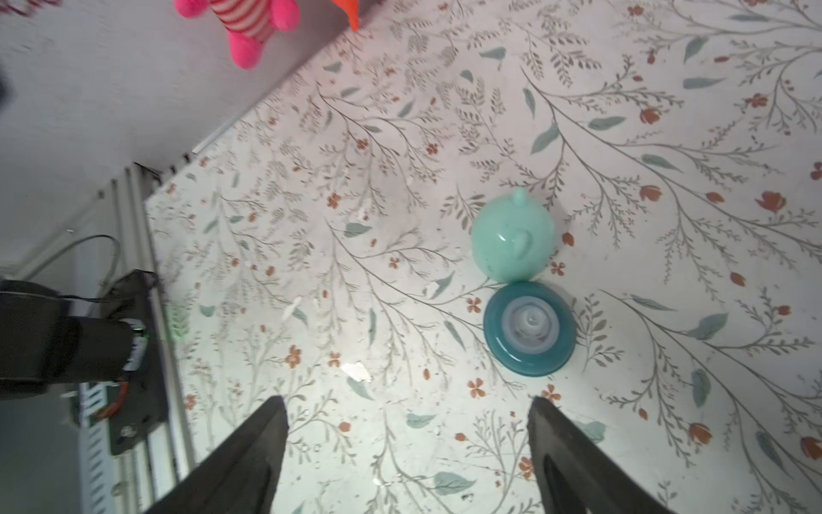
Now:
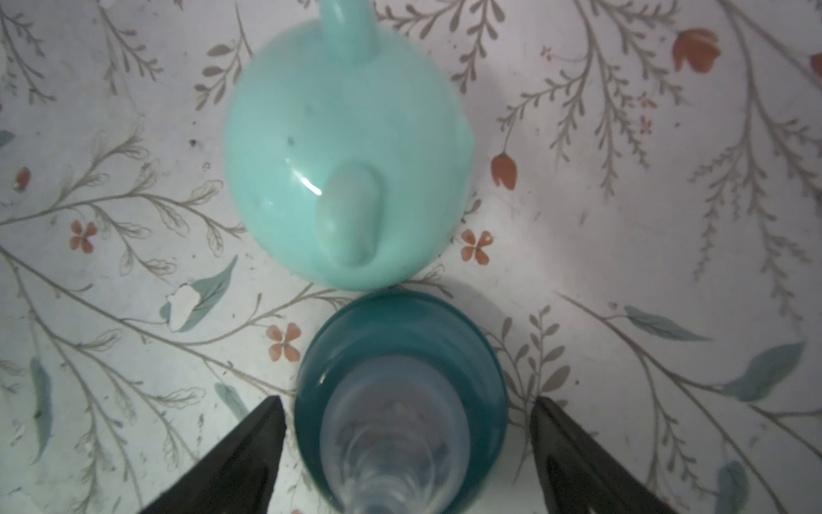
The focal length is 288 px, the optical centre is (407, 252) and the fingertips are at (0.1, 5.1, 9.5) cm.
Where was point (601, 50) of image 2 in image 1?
[607, 194]
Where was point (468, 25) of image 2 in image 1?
[549, 187]
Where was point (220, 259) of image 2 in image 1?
[447, 271]
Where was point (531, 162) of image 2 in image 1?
[579, 236]
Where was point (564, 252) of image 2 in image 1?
[598, 271]
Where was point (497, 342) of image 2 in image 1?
[570, 308]
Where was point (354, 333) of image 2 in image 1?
[510, 292]
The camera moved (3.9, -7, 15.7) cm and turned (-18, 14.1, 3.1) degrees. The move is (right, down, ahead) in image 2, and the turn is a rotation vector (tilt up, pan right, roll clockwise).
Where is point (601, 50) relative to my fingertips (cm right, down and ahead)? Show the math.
Match in image 1: (607, 194)
Lens distortion: small
With the camera's turn undone = (607, 194) rotated by (18, -14.1, -3.1) degrees = (526, 96)
Parallax in x = 526 - 601 = -75 px
Pixels from centre = 526 - 407 = 119 px
Depth = (focal length * move right - pixels from centre * move ahead) / parallax = (288 * 3.9 - 119 * 15.7) / (-75) = (1123.2 - 1868.3) / (-75) = -745.1 / (-75) = 9.9 cm
Right of the camera ~ 6.7 cm
Down from the camera ~ -6.5 cm
Offset = (right, down, depth) - fingertips = (6.7, -6.5, 9.9) - (0.1, 5.1, 9.5) = (6.6, -11.6, 0.4) cm
Between the fingers? no
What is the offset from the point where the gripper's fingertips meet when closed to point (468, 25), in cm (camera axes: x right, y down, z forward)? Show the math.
Match in image 1: (549, 187)
Lens distortion: small
With the camera's turn undone = (549, 187) rotated by (18, -14.1, -3.1) degrees = (475, 85)
Parallax in y = 85 - 25 = 60 px
Pixels from centre = 85 - 252 = -167 px
Depth = (focal length * move down - pixels from centre * move ahead) / parallax = (288 * (-7) - (-167) * 15.7) / 60 = (-2016 - (-2621.9)) / 60 = 605.9 / 60 = 10.1 cm
Right of the camera ~ 2.1 cm
Down from the camera ~ -7.4 cm
Offset = (right, down, depth) - fingertips = (2.1, -7.4, 10.1) - (0.1, 5.1, 9.5) = (2.0, -12.5, 0.6) cm
Between the fingers? no
